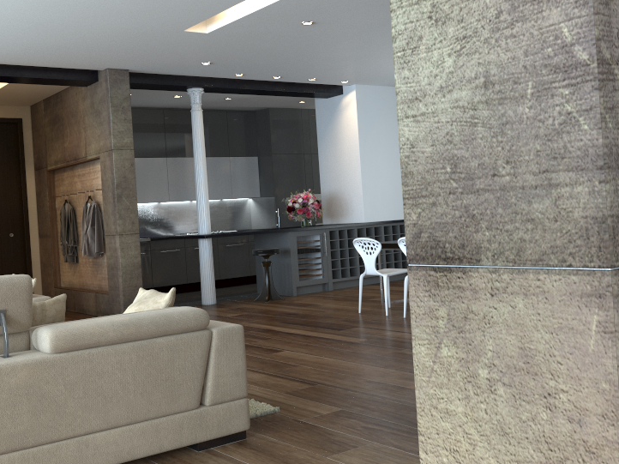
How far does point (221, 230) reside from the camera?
12922mm

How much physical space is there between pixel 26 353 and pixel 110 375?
381 mm

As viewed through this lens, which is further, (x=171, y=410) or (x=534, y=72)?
(x=171, y=410)

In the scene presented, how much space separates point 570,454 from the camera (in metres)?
1.44

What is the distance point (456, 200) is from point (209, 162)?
1141 cm

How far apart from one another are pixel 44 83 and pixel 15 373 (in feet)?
21.6

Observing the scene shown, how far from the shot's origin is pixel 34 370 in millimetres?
3261

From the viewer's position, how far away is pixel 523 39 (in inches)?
57.2

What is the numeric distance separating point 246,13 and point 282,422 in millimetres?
4151

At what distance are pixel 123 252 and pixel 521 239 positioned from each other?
26.0 feet

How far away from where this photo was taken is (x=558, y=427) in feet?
4.77

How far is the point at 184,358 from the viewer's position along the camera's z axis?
3698 millimetres

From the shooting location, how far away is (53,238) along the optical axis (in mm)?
10864

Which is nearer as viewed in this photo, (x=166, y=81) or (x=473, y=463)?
(x=473, y=463)

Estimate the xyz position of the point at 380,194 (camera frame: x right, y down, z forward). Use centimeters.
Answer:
(107, -57, 1151)

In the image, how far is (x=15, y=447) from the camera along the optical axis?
126 inches

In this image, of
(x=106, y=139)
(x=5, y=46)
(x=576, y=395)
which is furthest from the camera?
(x=106, y=139)

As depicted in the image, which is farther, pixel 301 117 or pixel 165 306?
pixel 301 117

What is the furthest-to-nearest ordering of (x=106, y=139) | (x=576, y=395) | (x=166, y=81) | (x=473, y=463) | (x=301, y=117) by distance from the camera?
(x=301, y=117) → (x=166, y=81) → (x=106, y=139) → (x=473, y=463) → (x=576, y=395)

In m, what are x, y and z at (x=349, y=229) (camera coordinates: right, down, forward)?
(0.59, -0.04, 11.36)

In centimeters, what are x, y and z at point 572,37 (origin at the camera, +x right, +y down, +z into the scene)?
(47, -35, 137)

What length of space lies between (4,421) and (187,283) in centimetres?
889

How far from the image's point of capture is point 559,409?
145cm
